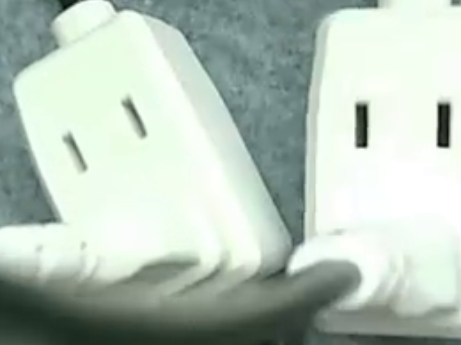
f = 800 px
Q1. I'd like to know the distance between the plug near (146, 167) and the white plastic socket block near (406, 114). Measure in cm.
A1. 4.0

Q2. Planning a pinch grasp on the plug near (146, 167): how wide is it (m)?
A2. 0.031

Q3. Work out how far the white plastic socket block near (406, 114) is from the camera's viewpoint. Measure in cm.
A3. 11.4

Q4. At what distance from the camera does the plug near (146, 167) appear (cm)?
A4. 12.1

